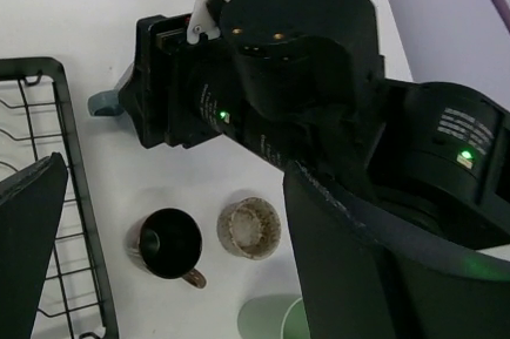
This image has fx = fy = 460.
(1) After swapping the positions of the black mug at x=167, y=244 and the beige-brown cup at x=249, y=228 in an editor, which side of the beige-brown cup at x=249, y=228 is the black mug at x=167, y=244 on, right or left?
Solution: right
(2) Suppose the frame were flipped horizontally; would the black mug at x=167, y=244 then be rightward of the beige-brown cup at x=249, y=228?
Solution: yes
